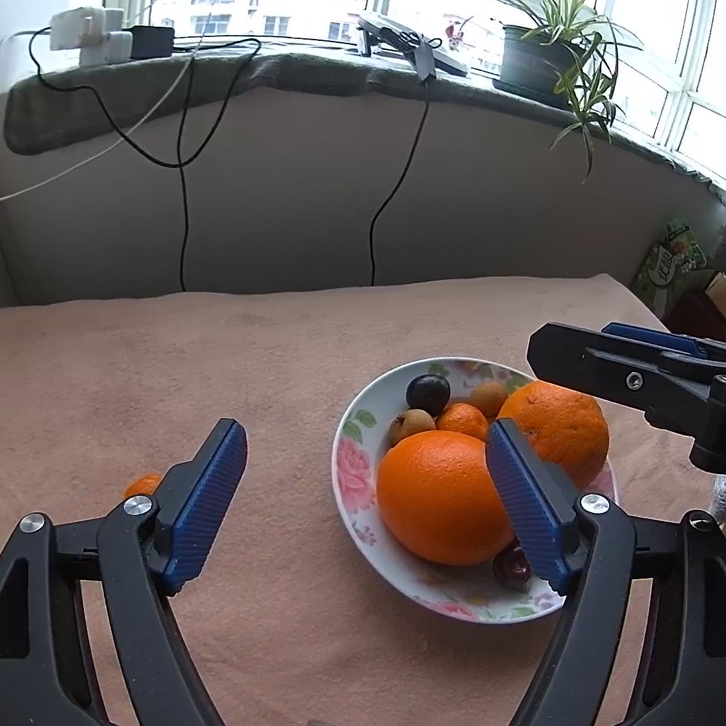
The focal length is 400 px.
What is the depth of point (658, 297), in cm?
73.2
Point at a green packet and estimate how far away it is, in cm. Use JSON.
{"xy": [660, 281], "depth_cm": 72.1}
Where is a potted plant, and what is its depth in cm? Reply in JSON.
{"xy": [563, 61], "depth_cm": 41.6}
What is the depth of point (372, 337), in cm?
32.3
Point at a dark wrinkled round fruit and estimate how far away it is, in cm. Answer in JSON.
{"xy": [430, 389], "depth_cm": 23.5}
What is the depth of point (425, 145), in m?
0.444
